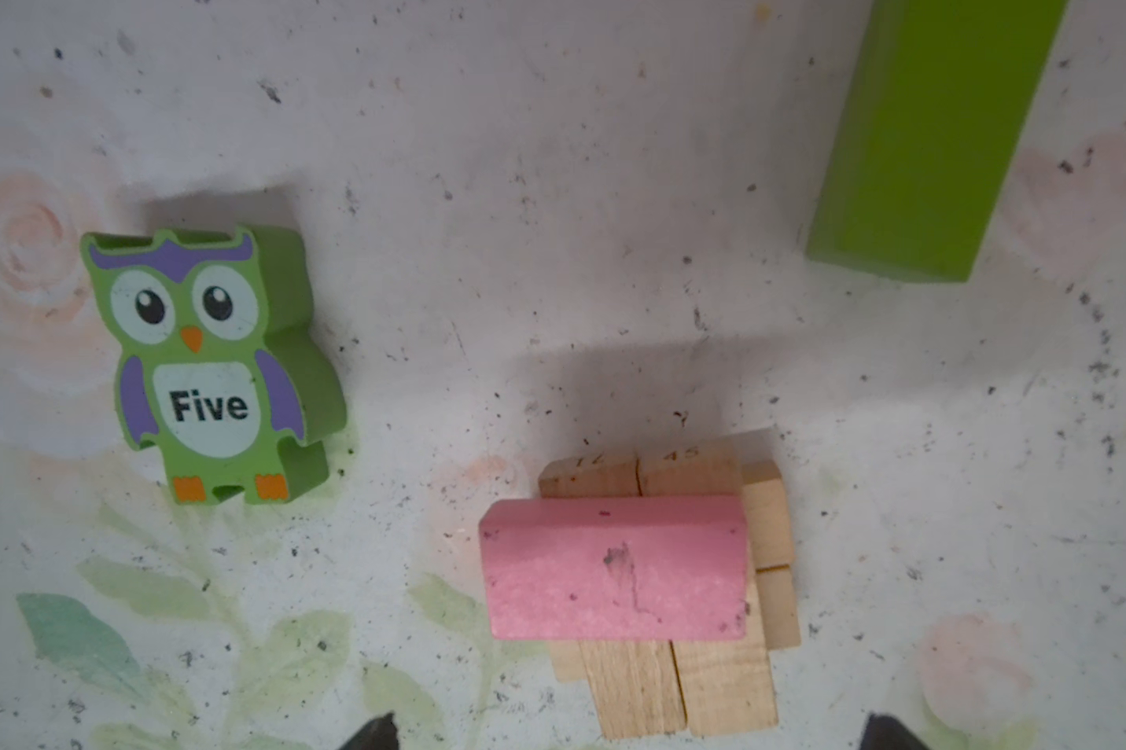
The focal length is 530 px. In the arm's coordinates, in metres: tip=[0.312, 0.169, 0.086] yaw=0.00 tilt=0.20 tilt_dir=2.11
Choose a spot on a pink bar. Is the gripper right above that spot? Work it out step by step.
Pink bar: at (614, 568)
Where the gripper would land: (637, 639)
Offset right in the image ≈ -0.005 m
Offset up in the image ≈ 0.017 m
Image right, in the arm's axes = (cos(yaw), sin(yaw)) = (cos(0.00), sin(0.00)) = (1.000, 0.000)
Image up, in the arm's axes = (-sin(yaw), cos(yaw)) = (0.000, 1.000)
Move = offset right · image right + offset up · image up = -0.005 · (1.000, 0.000) + 0.017 · (0.000, 1.000) = (-0.005, 0.017) m
Target = tip + move = (0.312, 0.169) + (-0.005, 0.017) = (0.307, 0.186) m
Distance to move = √((-0.005)² + 0.017²) = 0.018 m
Lined up (within 0.02 m)? 0.018 < 0.02, so yes
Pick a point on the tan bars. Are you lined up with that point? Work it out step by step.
Tan bars: at (642, 690)
Where the gripper would land: (637, 639)
Offset right in the image ≈ 0.001 m
Offset up in the image ≈ -0.026 m
Image right, in the arm's axes = (cos(yaw), sin(yaw)) = (cos(0.00), sin(0.00)) = (1.000, 0.000)
Image up, in the arm's axes = (-sin(yaw), cos(yaw)) = (0.000, 1.000)
Move = offset right · image right + offset up · image up = 0.001 · (1.000, 0.000) + (-0.026) · (0.000, 1.000) = (0.001, -0.026) m
Target = tip + move = (0.312, 0.169) + (0.001, -0.026) = (0.313, 0.143) m
Distance to move = √(0.001² + (-0.026)²) = 0.026 m
Lined up (within 0.02 m)? 0.026 ≥ 0.02, so no
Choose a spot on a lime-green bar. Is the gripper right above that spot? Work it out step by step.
Lime-green bar: at (929, 126)
Where the gripper would land: (637, 639)
Offset right in the image ≈ 0.056 m
Offset up in the image ≈ 0.102 m
Image right, in the arm's axes = (cos(yaw), sin(yaw)) = (cos(0.00), sin(0.00)) = (1.000, 0.000)
Image up, in the arm's axes = (-sin(yaw), cos(yaw)) = (0.000, 1.000)
Move = offset right · image right + offset up · image up = 0.056 · (1.000, 0.000) + 0.102 · (0.000, 1.000) = (0.056, 0.102) m
Target = tip + move = (0.312, 0.169) + (0.056, 0.102) = (0.368, 0.271) m
Distance to move = √(0.056² + 0.102²) = 0.116 m
Lined up (within 0.02 m)? 0.116 ≥ 0.02, so no
